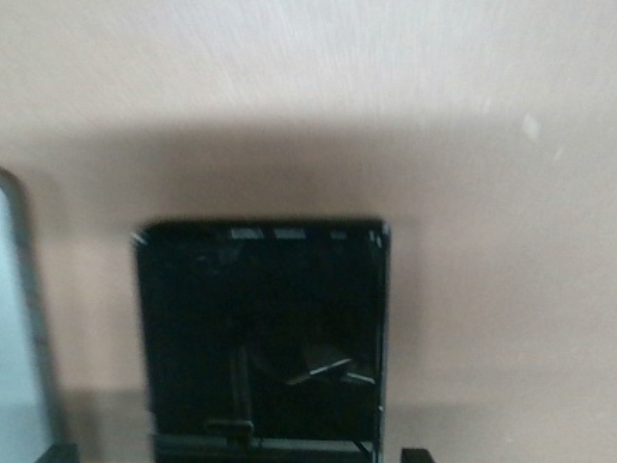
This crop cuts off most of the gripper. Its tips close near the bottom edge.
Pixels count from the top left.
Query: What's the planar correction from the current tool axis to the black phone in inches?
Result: right: 0.2, up: 1.0
